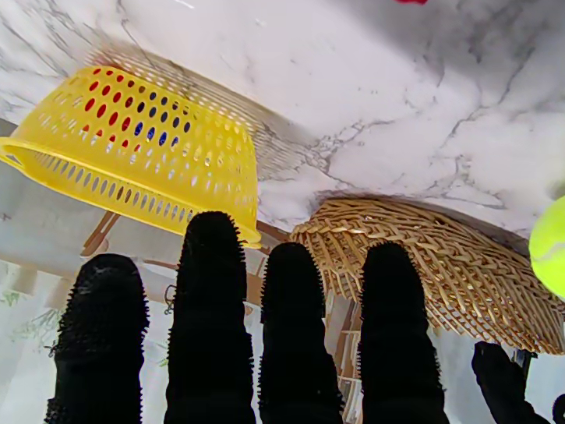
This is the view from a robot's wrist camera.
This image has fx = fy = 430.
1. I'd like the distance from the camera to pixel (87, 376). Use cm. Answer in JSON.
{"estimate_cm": 9.3}
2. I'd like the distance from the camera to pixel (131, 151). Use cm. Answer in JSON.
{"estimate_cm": 23.5}
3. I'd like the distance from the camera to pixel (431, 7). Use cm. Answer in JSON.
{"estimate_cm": 14.9}
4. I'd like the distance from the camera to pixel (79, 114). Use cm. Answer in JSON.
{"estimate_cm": 23.4}
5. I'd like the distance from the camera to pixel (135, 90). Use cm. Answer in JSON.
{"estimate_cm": 25.4}
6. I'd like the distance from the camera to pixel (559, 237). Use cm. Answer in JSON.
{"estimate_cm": 21.2}
